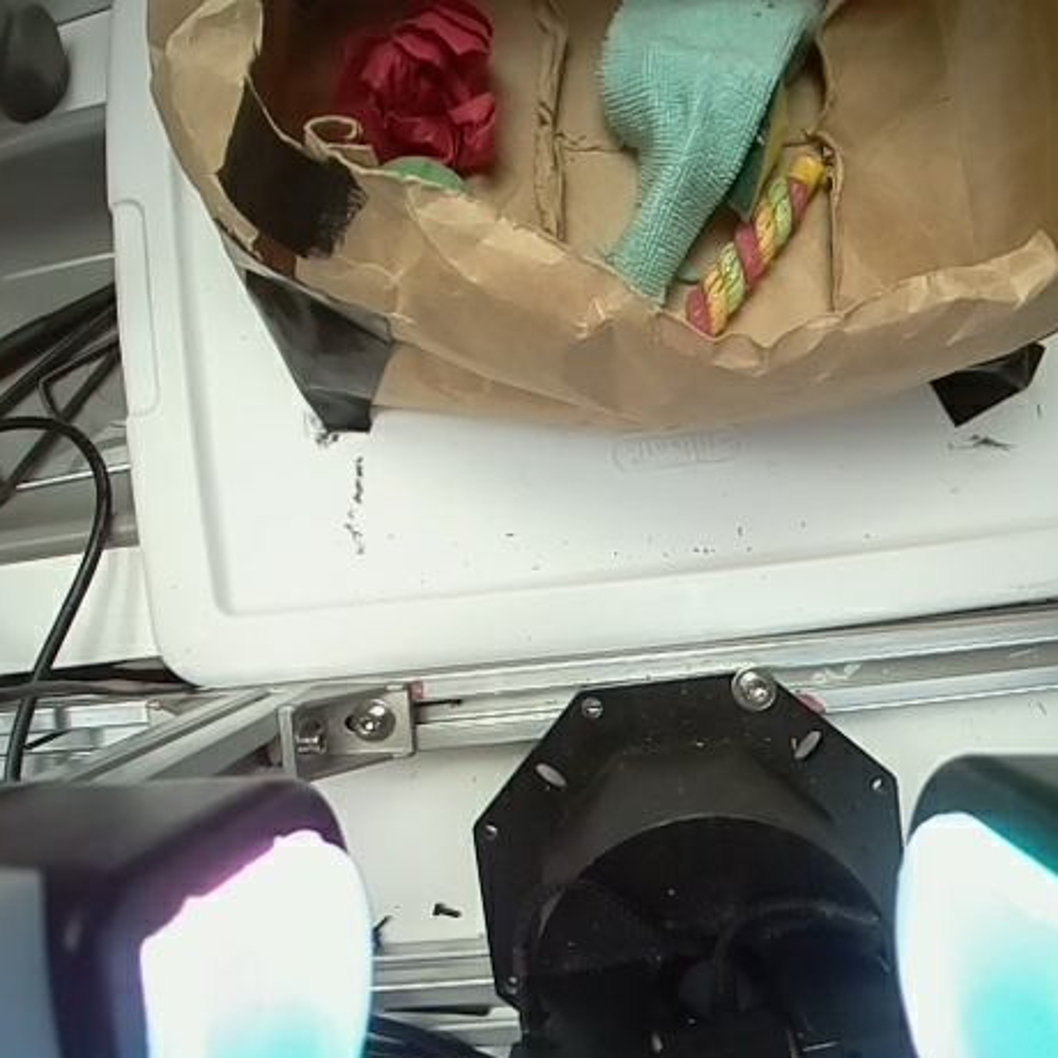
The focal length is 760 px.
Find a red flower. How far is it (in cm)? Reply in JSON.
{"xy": [415, 86], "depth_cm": 24.9}
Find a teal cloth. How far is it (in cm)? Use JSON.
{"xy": [691, 67], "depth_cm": 25.0}
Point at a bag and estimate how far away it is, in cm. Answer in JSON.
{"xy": [997, 136], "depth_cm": 27.6}
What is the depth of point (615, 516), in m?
0.29
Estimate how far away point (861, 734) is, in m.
0.29
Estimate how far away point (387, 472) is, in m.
0.29
